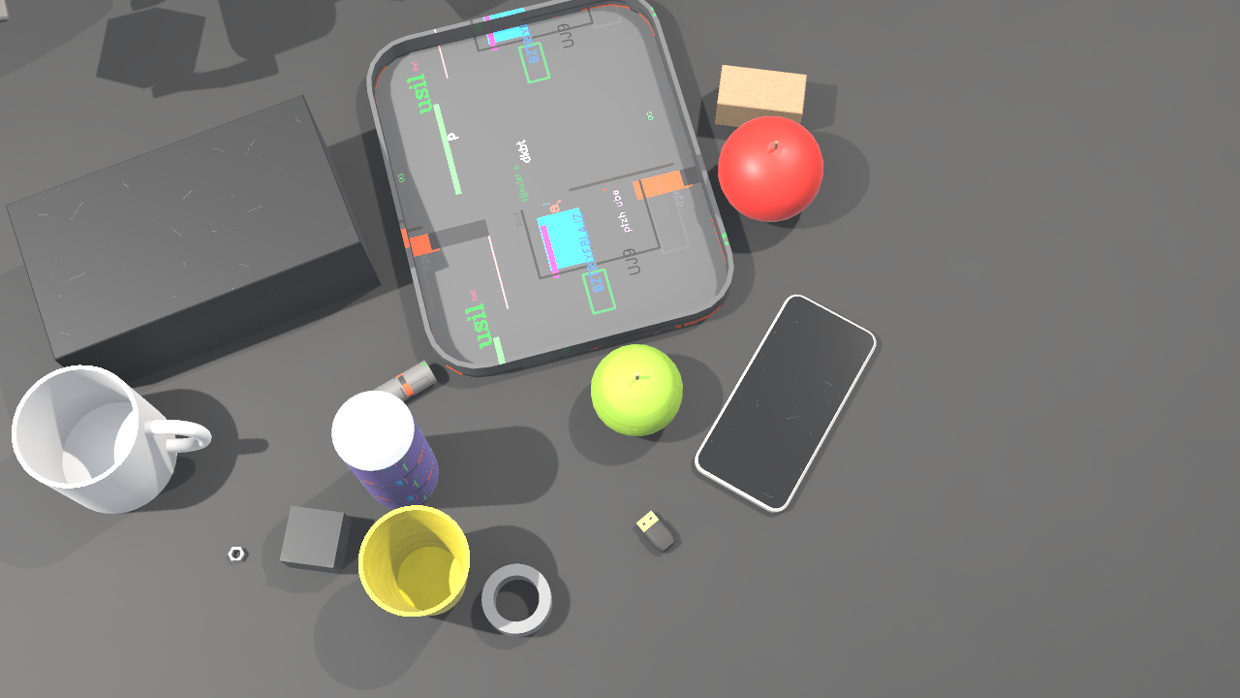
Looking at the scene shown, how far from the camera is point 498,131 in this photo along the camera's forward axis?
1.144m

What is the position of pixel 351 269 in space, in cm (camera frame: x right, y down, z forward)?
(-19.4, -5.8, 106.1)

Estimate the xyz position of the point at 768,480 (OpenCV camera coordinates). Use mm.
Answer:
(107, 94, 1054)

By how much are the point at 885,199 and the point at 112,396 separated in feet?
1.950

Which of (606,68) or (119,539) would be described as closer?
(119,539)

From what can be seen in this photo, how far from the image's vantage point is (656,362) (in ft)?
3.381

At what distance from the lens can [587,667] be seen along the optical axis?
102.3 cm

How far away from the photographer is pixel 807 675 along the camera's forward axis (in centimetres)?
102.0

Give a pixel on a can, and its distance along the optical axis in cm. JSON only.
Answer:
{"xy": [386, 449], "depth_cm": 93.3}

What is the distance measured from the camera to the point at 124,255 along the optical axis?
3.358ft

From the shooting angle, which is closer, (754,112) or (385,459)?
(385,459)

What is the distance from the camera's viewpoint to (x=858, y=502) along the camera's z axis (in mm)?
1057

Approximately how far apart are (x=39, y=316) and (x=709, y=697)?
572mm

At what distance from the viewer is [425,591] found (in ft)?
3.398

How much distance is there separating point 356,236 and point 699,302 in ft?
0.850

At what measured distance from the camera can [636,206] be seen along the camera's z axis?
1.124m

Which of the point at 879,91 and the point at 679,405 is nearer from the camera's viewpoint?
the point at 679,405

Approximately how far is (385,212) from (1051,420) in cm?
52.3
